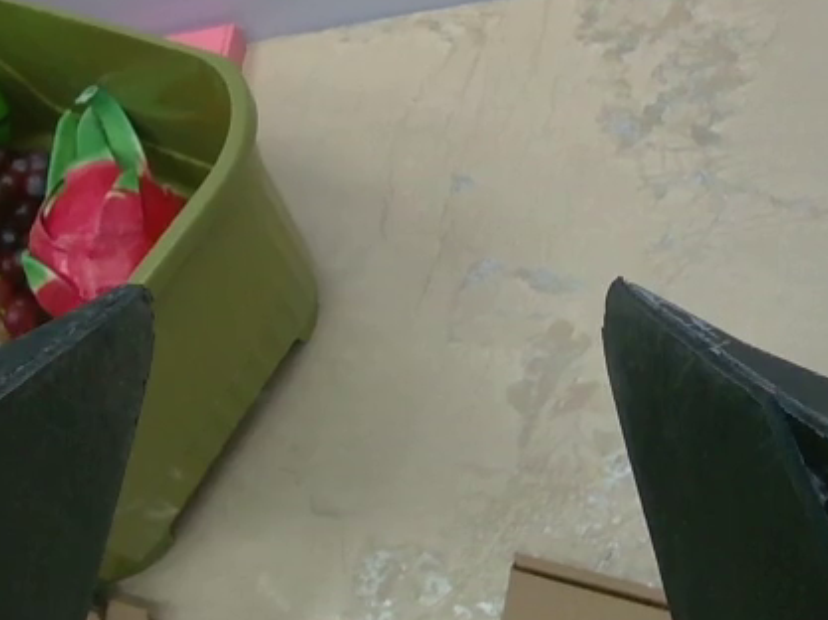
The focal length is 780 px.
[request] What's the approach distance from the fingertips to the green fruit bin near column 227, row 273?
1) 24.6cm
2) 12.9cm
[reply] 2
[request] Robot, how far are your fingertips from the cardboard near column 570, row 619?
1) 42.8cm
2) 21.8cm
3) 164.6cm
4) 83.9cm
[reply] 2
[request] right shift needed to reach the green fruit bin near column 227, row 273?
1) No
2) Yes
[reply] 1
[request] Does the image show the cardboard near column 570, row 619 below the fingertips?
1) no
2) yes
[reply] 2
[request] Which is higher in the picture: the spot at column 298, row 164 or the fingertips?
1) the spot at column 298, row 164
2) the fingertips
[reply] 1
